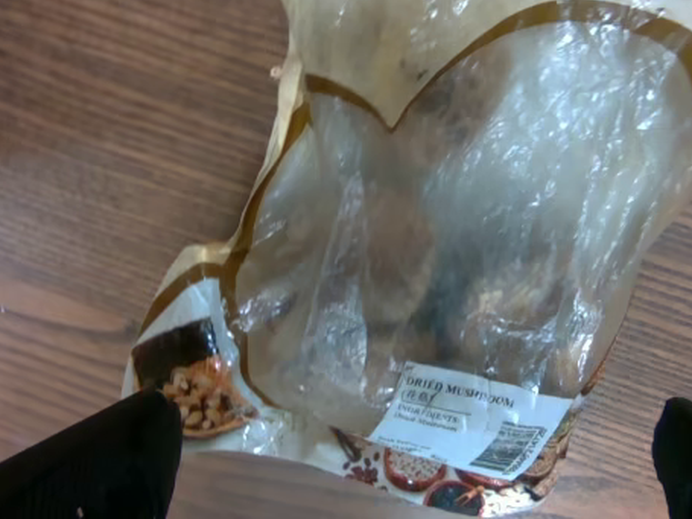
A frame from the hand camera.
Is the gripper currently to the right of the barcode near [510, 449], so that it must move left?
no
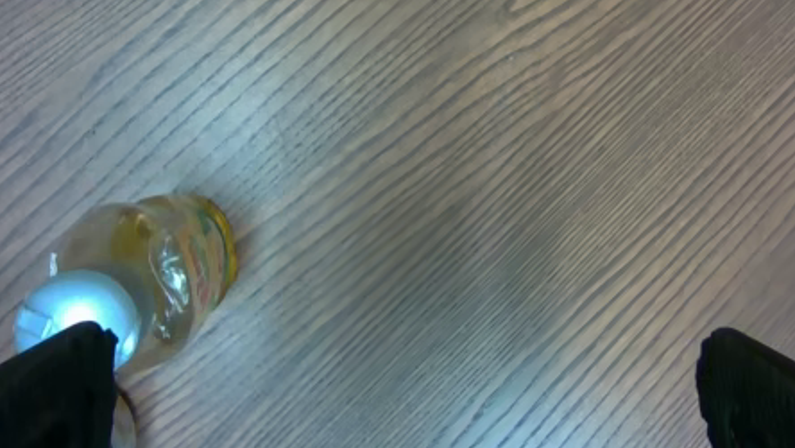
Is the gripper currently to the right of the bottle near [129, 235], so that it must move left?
yes
